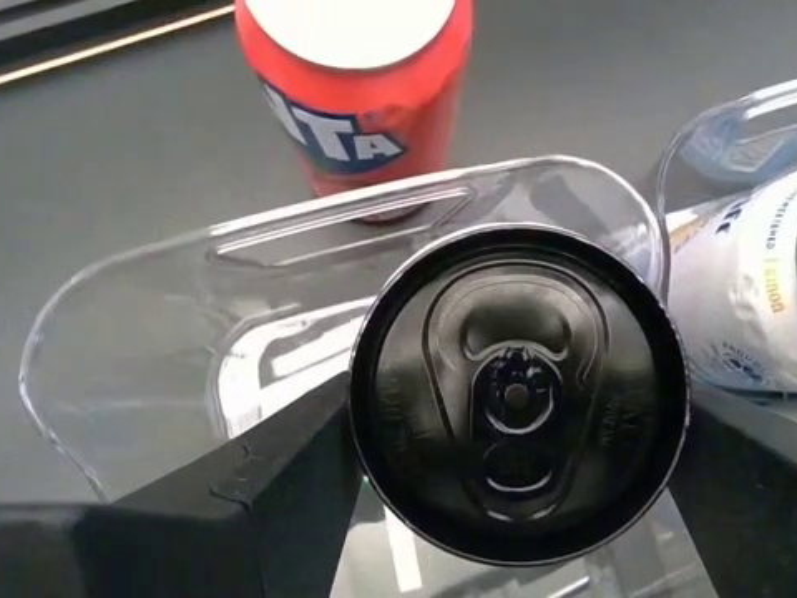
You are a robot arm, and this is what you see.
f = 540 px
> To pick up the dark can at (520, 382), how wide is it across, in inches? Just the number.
2.2
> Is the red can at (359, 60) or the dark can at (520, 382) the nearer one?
dark can
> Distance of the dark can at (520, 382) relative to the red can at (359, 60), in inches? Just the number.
3.5
